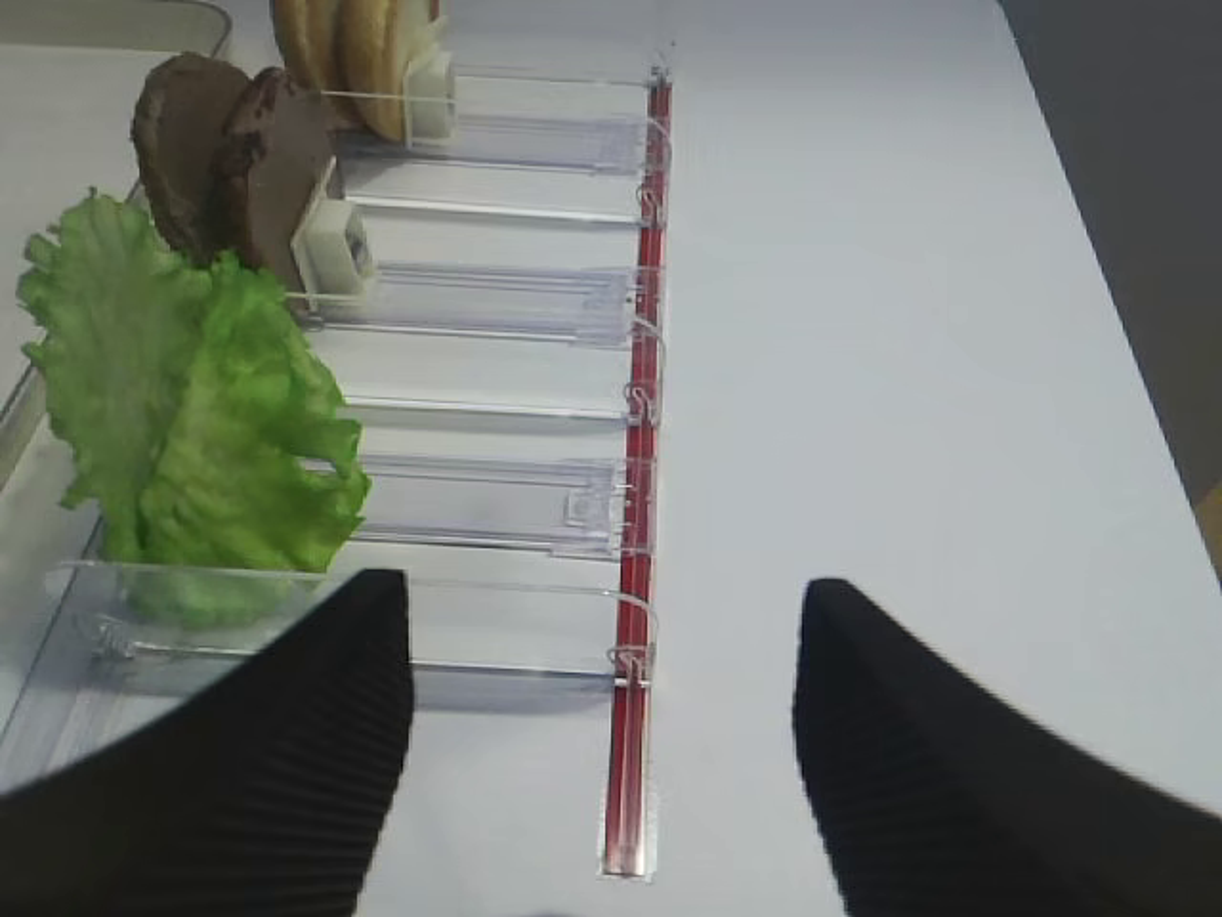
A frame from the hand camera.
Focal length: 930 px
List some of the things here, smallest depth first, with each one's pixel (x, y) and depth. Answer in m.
- green lettuce leaf: [205, 426]; 0.280 m
- bread bun slice: [379, 39]; 0.393 m
- bread bun slice: [306, 31]; 0.398 m

